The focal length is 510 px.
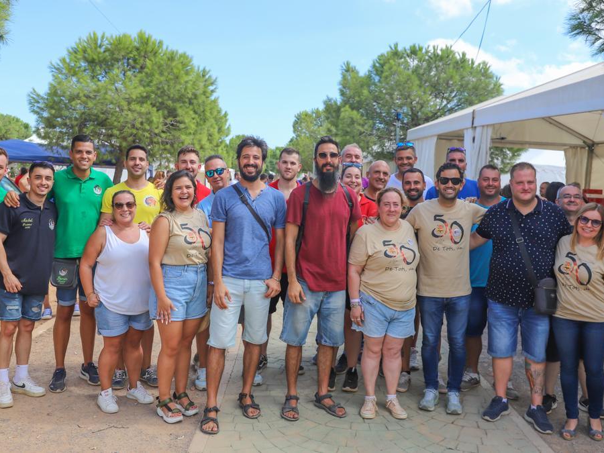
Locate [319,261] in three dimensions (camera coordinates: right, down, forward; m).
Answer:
(0.13, 0.26, 3.85)

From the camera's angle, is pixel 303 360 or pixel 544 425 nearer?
pixel 544 425

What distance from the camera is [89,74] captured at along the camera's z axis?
25039 mm

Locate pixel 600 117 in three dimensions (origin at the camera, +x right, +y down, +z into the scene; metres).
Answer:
(6.85, -2.49, 11.76)

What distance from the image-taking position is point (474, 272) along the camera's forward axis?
14.1ft

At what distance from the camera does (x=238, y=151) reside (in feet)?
13.0

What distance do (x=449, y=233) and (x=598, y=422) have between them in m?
1.73

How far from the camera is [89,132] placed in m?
22.2

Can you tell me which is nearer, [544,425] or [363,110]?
[544,425]

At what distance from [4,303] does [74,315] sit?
278 centimetres

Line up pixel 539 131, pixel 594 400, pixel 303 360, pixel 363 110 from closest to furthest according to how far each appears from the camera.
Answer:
pixel 594 400, pixel 303 360, pixel 539 131, pixel 363 110

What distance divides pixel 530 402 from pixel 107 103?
21.9m

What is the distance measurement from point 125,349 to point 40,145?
838 inches

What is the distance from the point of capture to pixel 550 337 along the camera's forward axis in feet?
12.6

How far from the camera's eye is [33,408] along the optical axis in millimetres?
3984

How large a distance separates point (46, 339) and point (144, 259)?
2671mm

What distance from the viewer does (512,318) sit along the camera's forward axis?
389cm

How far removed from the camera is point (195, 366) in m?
4.92

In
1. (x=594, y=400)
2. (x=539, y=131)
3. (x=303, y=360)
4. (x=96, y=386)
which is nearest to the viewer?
(x=594, y=400)

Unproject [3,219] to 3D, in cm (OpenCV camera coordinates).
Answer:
(-225, -6, 389)

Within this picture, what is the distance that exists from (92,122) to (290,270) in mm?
21144

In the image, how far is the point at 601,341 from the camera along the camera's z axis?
3631 mm

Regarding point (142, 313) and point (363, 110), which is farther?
point (363, 110)
